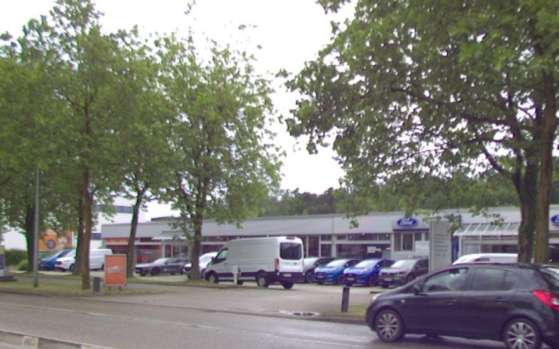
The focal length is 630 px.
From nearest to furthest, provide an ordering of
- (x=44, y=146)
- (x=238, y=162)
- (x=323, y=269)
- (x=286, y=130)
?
(x=286, y=130)
(x=44, y=146)
(x=238, y=162)
(x=323, y=269)

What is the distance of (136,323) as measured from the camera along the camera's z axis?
14576mm

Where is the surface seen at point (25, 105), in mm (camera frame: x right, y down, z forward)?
(-10516, -2755, 28056)

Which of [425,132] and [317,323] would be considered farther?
[425,132]

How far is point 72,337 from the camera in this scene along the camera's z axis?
11650 mm

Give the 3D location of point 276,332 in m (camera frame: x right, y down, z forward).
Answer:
(-0.06, 3.09, 12.60)

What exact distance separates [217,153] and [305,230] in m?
16.9

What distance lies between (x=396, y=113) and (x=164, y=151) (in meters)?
10.5

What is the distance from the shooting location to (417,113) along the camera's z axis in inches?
672

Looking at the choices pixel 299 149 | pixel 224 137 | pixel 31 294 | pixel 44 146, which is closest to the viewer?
pixel 299 149

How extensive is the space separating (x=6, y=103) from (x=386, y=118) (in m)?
16.0

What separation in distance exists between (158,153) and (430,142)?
10.5m

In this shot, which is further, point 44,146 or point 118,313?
point 44,146

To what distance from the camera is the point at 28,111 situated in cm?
2521

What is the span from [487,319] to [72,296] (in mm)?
19061

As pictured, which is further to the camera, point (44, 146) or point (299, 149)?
point (44, 146)

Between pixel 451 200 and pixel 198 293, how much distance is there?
12134 mm

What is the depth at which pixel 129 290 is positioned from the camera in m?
26.7

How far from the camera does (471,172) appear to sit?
18.5 meters

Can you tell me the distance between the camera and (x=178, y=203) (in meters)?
33.6

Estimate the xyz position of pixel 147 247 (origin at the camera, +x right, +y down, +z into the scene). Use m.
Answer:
(-13.83, 7.59, 67.93)

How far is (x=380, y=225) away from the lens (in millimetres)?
40962

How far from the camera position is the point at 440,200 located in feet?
57.2
